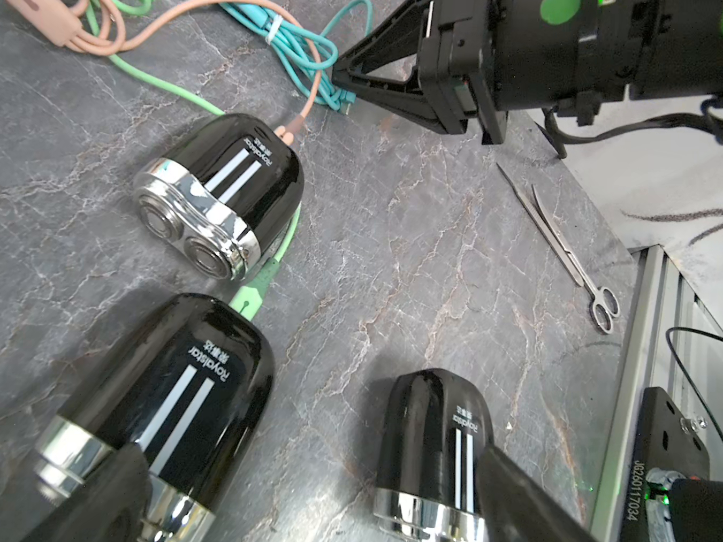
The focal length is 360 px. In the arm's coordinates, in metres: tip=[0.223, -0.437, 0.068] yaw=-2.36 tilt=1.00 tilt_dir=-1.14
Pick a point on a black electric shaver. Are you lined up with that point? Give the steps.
Black electric shaver: at (218, 196)
Spot straight below the gripper: (245, 459)
Offset right in the picture ≈ -0.030 m
Offset up in the picture ≈ 0.082 m
Picture right, in the arm's axes = (cos(yaw), sin(yaw)) = (cos(-2.36), sin(-2.36)) = (-0.710, -0.704)
Picture up, in the arm's axes = (-sin(yaw), cos(yaw)) = (0.704, -0.710)
Move = offset right * picture right + offset up * picture up = -0.030 * (-0.710, -0.704) + 0.082 * (0.704, -0.710) = (0.079, -0.037) m
Target = tip + move = (0.223, -0.437) + (0.079, -0.037) = (0.302, -0.474) m
Distance to move = sqrt(0.079^2 + (-0.037)^2) = 0.087 m
Lined up (within 0.02 m)? 0.087 >= 0.02, so no
